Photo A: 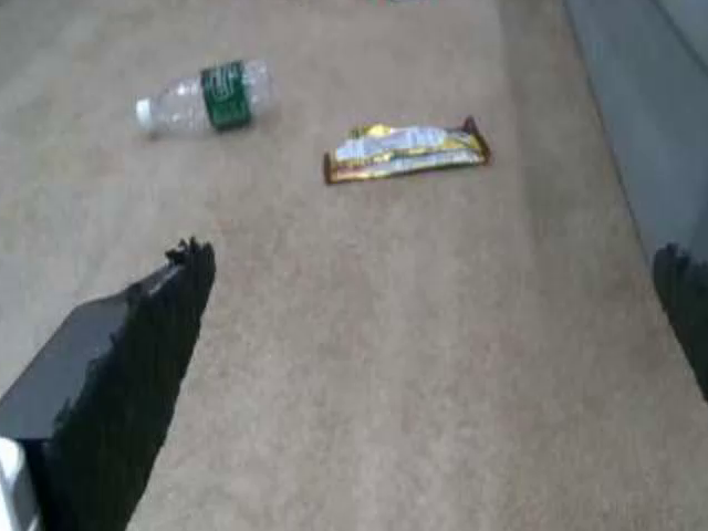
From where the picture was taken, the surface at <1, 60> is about 36.8 inches away.
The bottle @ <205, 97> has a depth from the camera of 28.6 inches.
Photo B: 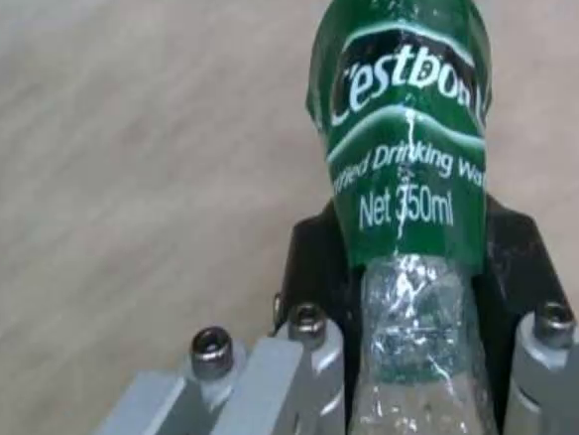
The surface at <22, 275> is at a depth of 7.2 inches.
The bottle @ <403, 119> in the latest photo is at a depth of 3.9 inches.
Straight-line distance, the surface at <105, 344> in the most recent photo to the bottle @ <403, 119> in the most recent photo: 5.0 inches.
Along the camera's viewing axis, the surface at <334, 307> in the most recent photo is 3.7 inches out.
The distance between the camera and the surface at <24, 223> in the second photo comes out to 7.5 inches.
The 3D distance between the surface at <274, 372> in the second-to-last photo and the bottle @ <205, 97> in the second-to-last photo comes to 13.9 inches.
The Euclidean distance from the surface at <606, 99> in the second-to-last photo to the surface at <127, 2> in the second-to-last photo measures 34.8 inches.
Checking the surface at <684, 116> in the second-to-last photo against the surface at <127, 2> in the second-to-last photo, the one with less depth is the surface at <684, 116> in the second-to-last photo.
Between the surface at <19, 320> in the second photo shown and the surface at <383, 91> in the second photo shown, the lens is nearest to the surface at <383, 91> in the second photo shown.
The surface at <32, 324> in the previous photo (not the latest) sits 21.8 inches from the camera.
